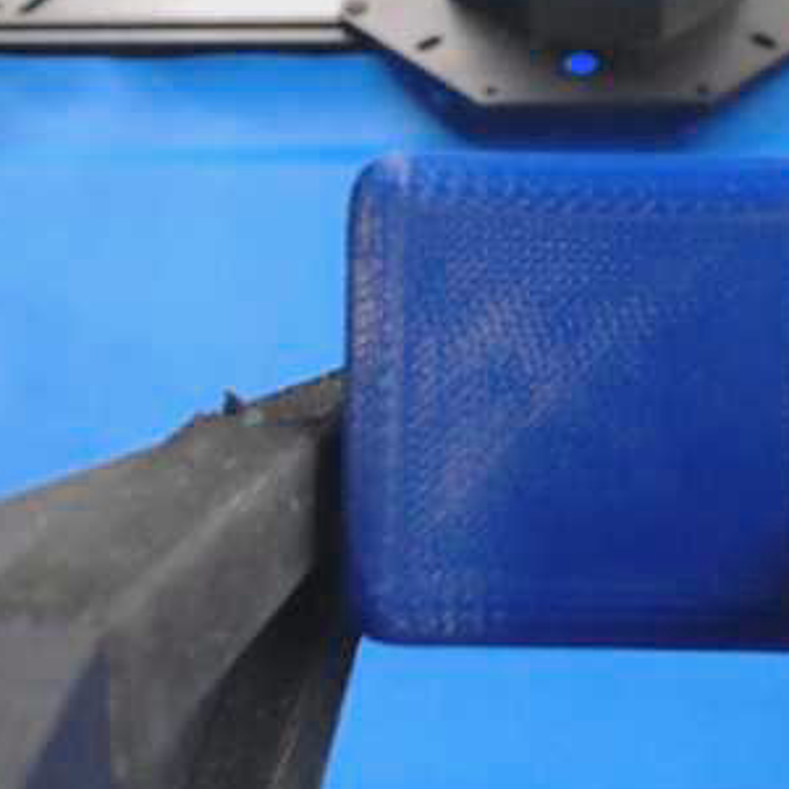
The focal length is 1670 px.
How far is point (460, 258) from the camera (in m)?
0.14
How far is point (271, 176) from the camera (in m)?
0.62
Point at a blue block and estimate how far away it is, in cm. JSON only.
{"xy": [604, 344], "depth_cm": 13.7}
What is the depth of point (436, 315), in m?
0.14
